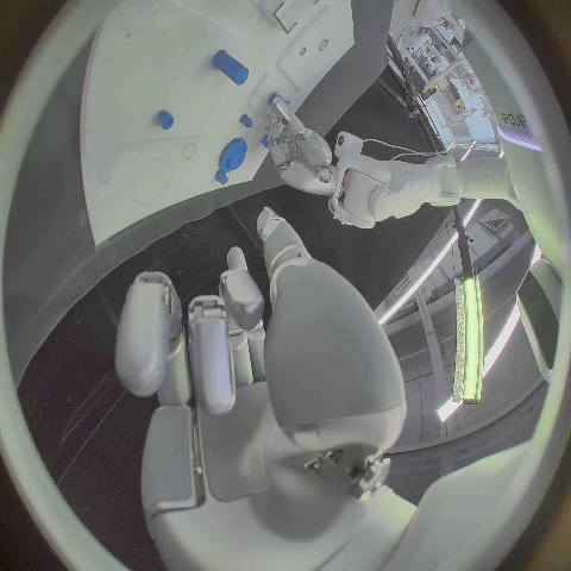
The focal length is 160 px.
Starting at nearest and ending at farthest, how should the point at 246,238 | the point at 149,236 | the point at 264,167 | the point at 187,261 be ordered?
1. the point at 149,236
2. the point at 264,167
3. the point at 187,261
4. the point at 246,238

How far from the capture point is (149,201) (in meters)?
0.174

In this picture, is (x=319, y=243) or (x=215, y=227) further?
(x=319, y=243)

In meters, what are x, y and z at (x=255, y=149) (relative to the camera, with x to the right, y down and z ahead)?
(-0.056, -0.247, 0.311)

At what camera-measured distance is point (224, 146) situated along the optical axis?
229mm

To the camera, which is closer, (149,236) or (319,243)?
(149,236)

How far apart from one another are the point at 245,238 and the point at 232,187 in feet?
1.683

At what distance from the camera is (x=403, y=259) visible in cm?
104.6

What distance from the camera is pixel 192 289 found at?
2.278 ft

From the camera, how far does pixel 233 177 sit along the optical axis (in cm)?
34.1

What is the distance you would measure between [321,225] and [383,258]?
1.739 feet

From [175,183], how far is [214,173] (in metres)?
0.089

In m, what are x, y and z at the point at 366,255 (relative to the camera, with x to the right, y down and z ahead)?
(0.633, -0.176, 1.061)

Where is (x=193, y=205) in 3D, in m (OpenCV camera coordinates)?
(-0.179, -0.133, 0.287)

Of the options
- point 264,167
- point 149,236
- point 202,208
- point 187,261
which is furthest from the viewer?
point 187,261

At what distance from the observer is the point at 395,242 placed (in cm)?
100.7

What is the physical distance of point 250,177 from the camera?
16.19 inches

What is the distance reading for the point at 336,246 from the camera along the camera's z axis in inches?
41.88

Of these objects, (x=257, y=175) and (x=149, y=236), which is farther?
(x=257, y=175)

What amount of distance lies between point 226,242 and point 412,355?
2947 mm

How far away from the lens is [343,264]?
3.606 ft

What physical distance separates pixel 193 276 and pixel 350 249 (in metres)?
0.993

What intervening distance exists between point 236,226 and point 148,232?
66.2cm
